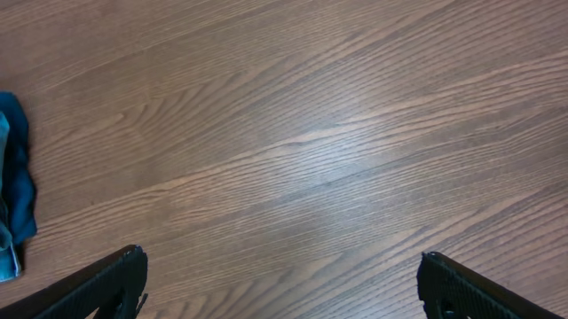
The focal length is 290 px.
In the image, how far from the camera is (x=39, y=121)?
17.34 inches

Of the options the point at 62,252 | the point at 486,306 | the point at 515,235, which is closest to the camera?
the point at 486,306

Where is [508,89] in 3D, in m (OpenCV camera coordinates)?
(0.299, -0.095, 0.382)

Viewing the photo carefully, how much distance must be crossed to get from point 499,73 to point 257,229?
1.275ft

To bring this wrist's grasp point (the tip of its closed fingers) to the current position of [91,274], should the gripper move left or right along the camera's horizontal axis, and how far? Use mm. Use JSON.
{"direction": "left", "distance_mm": 47}

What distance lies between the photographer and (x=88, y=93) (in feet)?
1.449

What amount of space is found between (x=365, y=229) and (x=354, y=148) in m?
0.107

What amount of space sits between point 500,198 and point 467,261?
91mm

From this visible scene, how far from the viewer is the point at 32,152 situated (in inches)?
17.00

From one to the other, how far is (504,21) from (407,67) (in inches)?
5.91

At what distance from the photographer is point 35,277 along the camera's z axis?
397 mm

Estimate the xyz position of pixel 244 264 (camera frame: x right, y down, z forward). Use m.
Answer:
(-0.053, 0.136, 0.375)

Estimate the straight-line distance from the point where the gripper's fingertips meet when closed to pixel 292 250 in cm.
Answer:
29.0

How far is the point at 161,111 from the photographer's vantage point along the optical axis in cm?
42.4

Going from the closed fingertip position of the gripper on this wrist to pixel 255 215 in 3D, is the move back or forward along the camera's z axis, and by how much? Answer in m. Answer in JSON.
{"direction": "forward", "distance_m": 0.289}

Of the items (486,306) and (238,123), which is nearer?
(486,306)

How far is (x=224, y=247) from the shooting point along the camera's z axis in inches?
15.00

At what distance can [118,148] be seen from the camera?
1.378 ft

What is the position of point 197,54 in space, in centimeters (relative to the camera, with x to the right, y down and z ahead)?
(-13.3, -16.0, 43.6)

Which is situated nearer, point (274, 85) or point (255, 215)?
point (255, 215)

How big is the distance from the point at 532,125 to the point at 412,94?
0.157m

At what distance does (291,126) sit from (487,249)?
29.1cm

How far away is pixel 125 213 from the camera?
0.402 m

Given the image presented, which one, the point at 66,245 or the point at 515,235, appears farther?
the point at 66,245

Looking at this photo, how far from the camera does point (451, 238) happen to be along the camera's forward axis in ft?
1.171

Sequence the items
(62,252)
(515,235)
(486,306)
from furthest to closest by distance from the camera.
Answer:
(62,252) > (515,235) > (486,306)

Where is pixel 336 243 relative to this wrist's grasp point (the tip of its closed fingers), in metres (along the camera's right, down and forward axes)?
(0.067, 0.073, 0.274)
